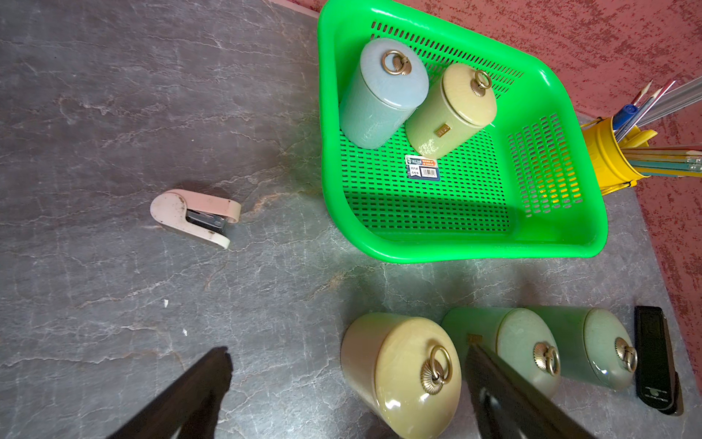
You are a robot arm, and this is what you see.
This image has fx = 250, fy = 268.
**Question:** Say how the jaws should travel, in their own frame, to arrive at the pale blue canister at 388,87.
**Answer:** 40 millimeters to the right, then 86 millimeters up, then 209 millimeters forward.

**Question:** The label at 422,168 or the pink stapler at 196,214 — which is the hand nearer to?
**Answer:** The pink stapler.

**Question:** How far is it from the fingertips to the tan canister at 457,110?
**Answer:** 273 millimeters.

